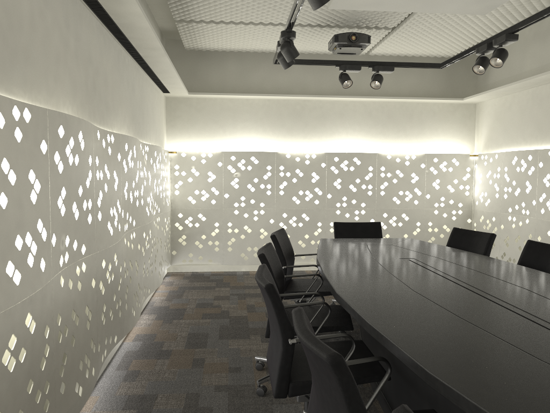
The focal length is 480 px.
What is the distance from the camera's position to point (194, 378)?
272cm

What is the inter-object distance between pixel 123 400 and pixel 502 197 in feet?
14.1

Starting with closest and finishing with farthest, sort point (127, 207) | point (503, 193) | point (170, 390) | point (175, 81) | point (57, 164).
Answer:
1. point (57, 164)
2. point (170, 390)
3. point (127, 207)
4. point (175, 81)
5. point (503, 193)

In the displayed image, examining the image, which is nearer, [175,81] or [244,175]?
[175,81]

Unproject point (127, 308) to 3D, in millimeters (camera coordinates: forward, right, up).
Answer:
(3157, -977, -675)

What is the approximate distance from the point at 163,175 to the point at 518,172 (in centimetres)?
359

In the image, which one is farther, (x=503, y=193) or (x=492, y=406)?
(x=503, y=193)

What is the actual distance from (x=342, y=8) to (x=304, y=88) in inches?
108

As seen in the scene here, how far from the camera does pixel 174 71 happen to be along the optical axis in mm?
4026

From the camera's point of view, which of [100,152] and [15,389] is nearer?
[15,389]

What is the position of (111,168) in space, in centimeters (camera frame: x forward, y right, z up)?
(279, -96, 22)

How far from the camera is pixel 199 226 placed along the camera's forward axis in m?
5.43

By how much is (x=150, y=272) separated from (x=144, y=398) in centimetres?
173

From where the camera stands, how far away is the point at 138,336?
11.1 ft

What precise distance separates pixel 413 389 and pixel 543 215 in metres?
3.16

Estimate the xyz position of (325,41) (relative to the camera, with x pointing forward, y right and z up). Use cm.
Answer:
(480, 51, 166)

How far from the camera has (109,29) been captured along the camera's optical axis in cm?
285

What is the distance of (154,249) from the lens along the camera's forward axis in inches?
170

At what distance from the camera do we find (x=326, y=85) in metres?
5.60

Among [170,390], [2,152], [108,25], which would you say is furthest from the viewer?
[108,25]

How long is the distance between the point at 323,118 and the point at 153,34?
2.98 metres

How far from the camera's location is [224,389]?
102 inches

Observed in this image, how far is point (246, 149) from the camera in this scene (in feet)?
18.3
